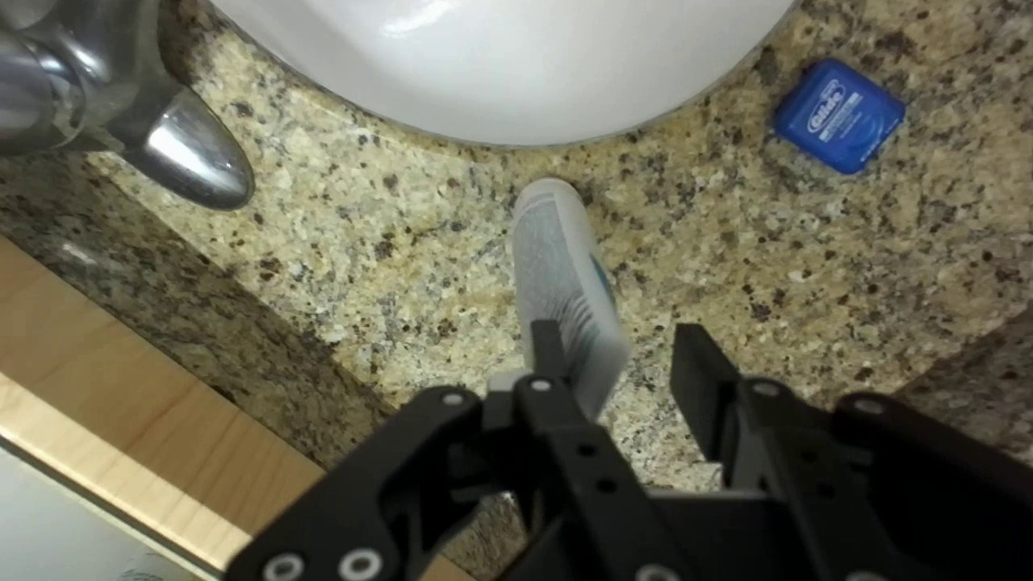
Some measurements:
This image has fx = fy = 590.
**Give the chrome faucet's coordinates in the camera frame, in cm, with axes x right, y down, z forward.**
(-17.9, -8.3, 25.2)

